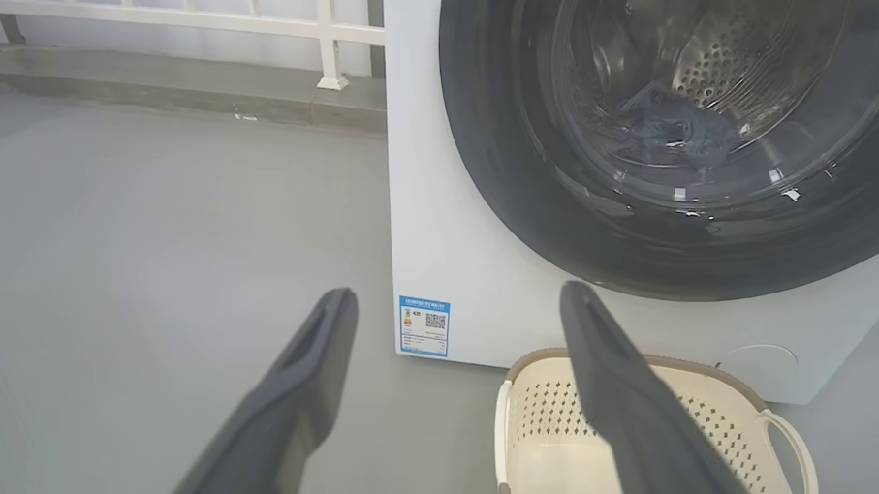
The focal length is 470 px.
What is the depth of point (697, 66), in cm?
43.8
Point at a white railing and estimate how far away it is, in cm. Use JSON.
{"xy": [141, 15], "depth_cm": 124.7}
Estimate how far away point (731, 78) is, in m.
0.44
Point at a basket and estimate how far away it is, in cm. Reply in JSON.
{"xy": [754, 447], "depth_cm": 50.4}
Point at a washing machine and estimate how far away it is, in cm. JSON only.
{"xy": [424, 165], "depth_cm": 49.3}
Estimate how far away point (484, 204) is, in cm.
51.3
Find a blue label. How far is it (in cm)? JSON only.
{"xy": [424, 326], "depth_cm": 63.9}
